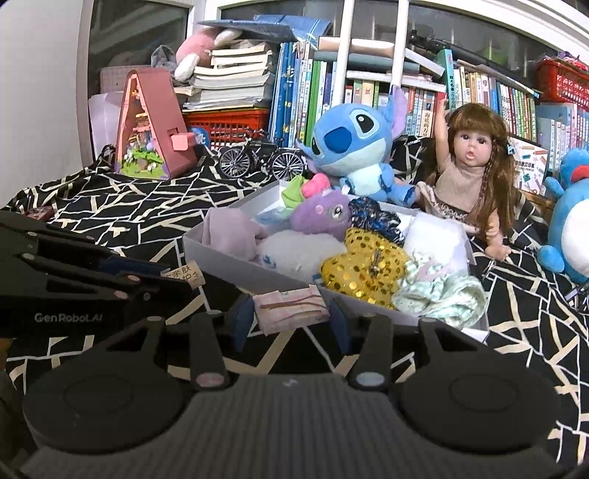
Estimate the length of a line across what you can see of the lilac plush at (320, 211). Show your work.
Actual size ≈ 6.2 cm
Opposite edges: (296, 207), (350, 218)
Size in pixels = √((350 − 296)² + (218 − 207)²) = 55 px
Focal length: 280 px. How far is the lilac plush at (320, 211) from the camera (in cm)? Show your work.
Distance from the camera = focal length × actual size / size in pixels = 280 × 6.2 / 55 = 31.6 cm
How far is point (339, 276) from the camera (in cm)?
21.8
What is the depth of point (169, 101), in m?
0.518
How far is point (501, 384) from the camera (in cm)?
4.3
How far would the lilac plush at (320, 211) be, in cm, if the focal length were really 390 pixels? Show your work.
Distance from the camera = focal length × actual size / size in pixels = 390 × 6.2 / 55 = 44.0 cm
